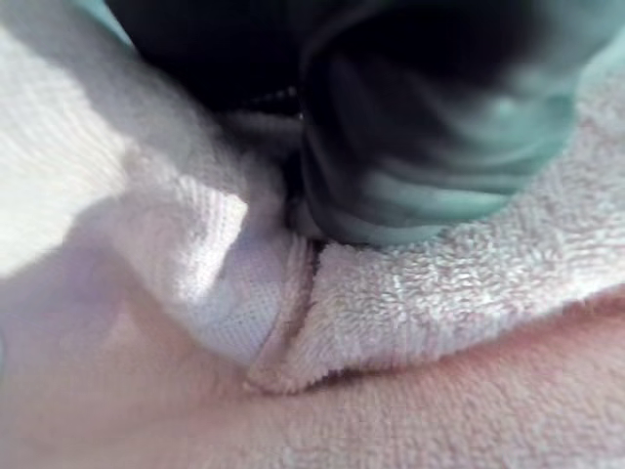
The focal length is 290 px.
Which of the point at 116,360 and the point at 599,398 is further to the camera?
the point at 116,360

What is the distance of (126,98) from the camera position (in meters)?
0.08

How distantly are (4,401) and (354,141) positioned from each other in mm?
136

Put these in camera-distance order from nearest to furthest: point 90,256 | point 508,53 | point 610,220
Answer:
point 508,53 → point 610,220 → point 90,256

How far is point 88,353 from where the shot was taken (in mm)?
98

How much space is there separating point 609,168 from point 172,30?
0.11 metres

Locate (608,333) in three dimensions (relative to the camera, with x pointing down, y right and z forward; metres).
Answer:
(0.021, 0.070, 0.072)

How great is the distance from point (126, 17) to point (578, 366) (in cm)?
13.8

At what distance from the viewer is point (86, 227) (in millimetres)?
87

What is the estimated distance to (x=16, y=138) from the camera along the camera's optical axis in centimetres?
7.6

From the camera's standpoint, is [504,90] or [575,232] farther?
[575,232]

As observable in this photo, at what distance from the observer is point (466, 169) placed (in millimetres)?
63

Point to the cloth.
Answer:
(438, 392)

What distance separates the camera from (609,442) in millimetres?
62

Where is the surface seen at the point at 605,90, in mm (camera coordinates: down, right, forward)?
(-36, 65, 67)

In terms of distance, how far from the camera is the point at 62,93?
0.08m

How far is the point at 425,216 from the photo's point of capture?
0.07 m
